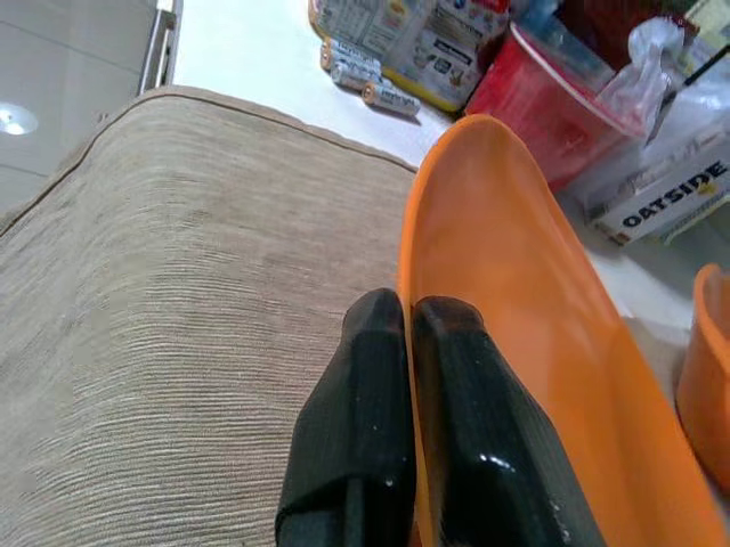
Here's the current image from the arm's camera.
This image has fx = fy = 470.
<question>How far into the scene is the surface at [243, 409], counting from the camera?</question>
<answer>The depth is 13 cm.</answer>
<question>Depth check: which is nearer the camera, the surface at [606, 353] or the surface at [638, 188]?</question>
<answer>It's the surface at [606, 353].</answer>
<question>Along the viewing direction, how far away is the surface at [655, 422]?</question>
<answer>Maybe 23 cm.</answer>
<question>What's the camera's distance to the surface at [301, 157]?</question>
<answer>The depth is 23 cm.</answer>
